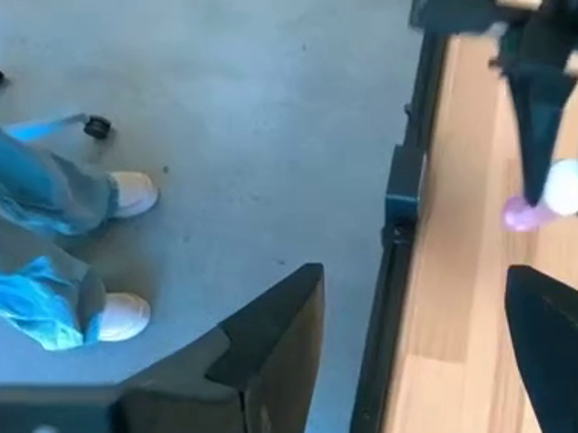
Query: What's the camera's distance to the spot at column 36, row 22? A rough figure will do. Reply in plain English.
Result: The spot at column 36, row 22 has a depth from the camera of 1.60 m.
Query: Pick the nearer of the held bottle located at column 554, row 189 and the spot at column 451, row 343. Reply in plain English.
Result: Comparing the held bottle located at column 554, row 189 with the spot at column 451, row 343, the nearer to the camera is the held bottle located at column 554, row 189.
Query: Quick check: how far is the spot at column 140, row 69 from the held bottle located at column 554, row 189? A rough figure will do. Reply in plain English.
Result: The vector from the spot at column 140, row 69 to the held bottle located at column 554, row 189 has a length of 1.43 m.
